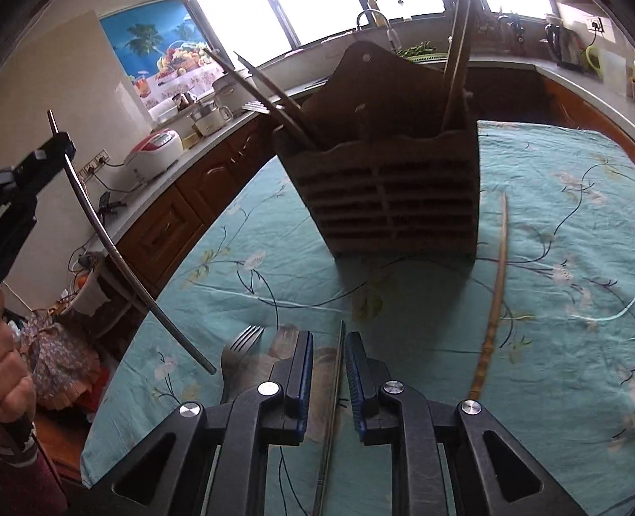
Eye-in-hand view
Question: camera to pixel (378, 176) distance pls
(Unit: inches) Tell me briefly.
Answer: From the lens, pixel (378, 176) is about 6.9 in away.

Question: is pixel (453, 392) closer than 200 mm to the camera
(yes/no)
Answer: yes

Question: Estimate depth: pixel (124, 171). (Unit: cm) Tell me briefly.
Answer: Relative to the camera, pixel (124, 171) sits at a depth of 110.9 cm.

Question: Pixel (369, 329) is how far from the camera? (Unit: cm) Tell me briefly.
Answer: The distance between the lens and pixel (369, 329) is 19.4 cm.

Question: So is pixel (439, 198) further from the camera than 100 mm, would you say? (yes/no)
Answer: yes

